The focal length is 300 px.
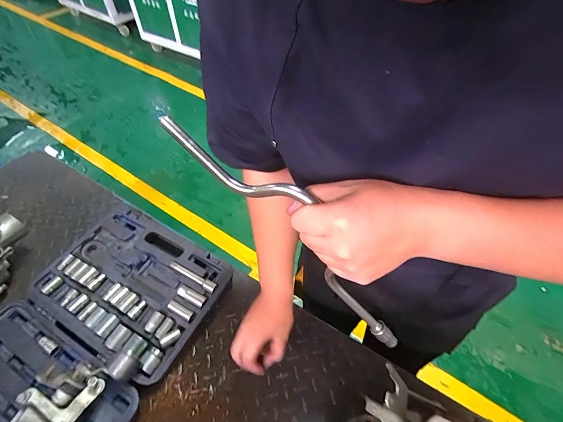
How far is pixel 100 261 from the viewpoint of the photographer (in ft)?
2.309

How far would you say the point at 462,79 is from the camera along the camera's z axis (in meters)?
0.208

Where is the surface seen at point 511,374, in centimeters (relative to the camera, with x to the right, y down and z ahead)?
(94.0, 66.7, 122.6)

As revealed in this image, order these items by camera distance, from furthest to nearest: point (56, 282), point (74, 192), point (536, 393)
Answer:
point (536, 393)
point (74, 192)
point (56, 282)

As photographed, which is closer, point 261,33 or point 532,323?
point 261,33

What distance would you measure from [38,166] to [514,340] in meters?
1.999

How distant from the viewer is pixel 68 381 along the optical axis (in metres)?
0.495

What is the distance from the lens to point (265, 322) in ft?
1.605

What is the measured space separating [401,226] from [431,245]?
34 mm

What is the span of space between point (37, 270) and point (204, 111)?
2298 millimetres

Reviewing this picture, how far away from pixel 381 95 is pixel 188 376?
0.599 meters

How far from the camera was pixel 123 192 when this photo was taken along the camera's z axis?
1.981m

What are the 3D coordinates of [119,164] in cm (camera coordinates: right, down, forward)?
(-108.9, -31.0, 201.8)

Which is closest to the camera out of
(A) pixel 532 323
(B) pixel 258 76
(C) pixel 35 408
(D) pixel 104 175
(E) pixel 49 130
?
(B) pixel 258 76

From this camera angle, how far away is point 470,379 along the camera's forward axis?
121.6cm

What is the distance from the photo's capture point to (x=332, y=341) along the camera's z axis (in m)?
0.615

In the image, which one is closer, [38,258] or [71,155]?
[38,258]

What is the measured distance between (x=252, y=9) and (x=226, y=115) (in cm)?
15.0

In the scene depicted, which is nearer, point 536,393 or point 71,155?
point 536,393

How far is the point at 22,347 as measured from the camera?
60.1cm

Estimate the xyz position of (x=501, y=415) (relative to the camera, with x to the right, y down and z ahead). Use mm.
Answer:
(815, 758, 1112)

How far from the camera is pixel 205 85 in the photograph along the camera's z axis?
1.210 ft

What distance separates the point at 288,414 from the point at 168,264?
0.399m
